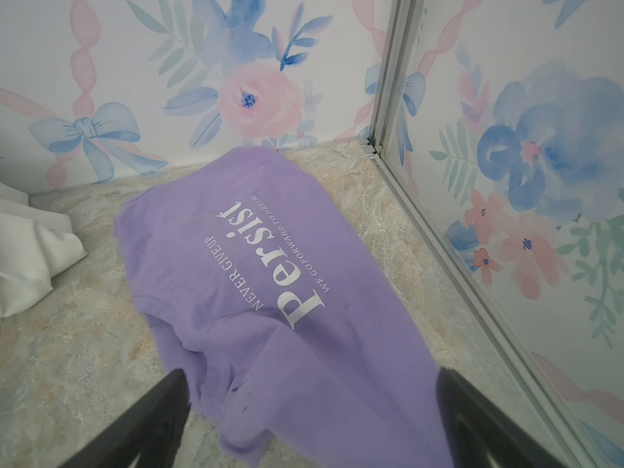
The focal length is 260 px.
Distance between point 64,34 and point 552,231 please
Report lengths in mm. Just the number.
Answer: 615
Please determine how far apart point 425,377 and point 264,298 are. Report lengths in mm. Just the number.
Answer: 178
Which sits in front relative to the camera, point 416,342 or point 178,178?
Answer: point 416,342
